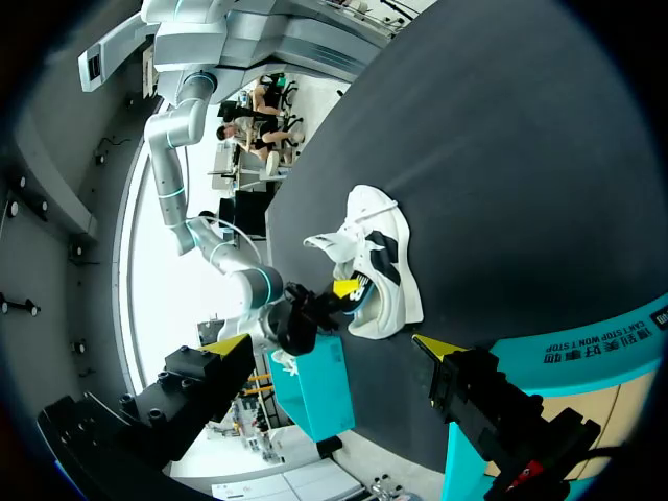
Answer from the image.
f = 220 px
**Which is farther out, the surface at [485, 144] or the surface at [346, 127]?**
surface at [346, 127]

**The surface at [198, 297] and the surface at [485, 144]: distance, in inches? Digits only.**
132.7

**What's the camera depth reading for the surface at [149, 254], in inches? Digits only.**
97.4

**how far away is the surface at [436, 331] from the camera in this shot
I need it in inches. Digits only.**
12.6

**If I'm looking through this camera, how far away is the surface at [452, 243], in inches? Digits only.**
11.7

